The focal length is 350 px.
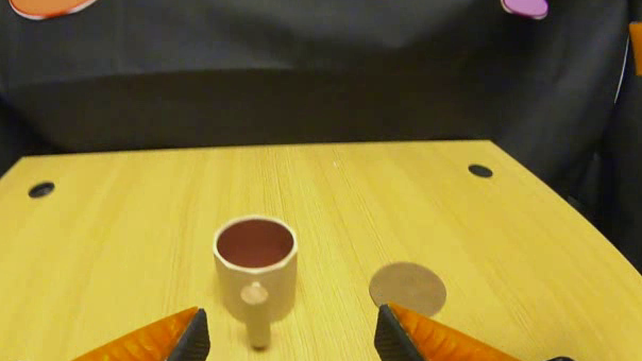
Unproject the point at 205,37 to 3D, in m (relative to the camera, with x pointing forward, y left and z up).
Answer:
(0.499, 0.189, 0.273)

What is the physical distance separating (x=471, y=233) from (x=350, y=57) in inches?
15.24

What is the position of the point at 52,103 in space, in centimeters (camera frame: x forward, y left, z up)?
(48.0, 50.3, 16.7)

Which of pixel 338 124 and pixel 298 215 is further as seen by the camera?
pixel 338 124

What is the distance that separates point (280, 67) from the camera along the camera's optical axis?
0.551 meters

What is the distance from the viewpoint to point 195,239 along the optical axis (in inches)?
15.65

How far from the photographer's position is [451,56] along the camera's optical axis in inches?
23.37

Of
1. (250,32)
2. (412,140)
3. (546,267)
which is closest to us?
(546,267)

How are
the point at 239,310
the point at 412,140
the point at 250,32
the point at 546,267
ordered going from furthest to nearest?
1. the point at 412,140
2. the point at 250,32
3. the point at 546,267
4. the point at 239,310

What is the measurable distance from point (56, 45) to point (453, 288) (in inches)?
29.84

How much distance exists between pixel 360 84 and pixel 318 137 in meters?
0.141

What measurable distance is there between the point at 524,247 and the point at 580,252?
0.117m

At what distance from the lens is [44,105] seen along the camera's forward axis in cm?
47.6

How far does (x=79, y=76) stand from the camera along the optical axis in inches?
18.51

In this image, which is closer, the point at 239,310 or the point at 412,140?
the point at 239,310

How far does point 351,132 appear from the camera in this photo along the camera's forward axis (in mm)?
651

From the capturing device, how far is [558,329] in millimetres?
289

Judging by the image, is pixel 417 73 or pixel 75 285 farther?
pixel 417 73

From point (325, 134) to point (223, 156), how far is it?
198 mm

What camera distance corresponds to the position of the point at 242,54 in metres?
0.527

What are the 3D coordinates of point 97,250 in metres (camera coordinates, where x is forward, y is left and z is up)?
(0.349, 0.277, -0.100)

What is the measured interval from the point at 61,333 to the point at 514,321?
0.485 m

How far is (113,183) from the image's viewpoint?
48.1 cm
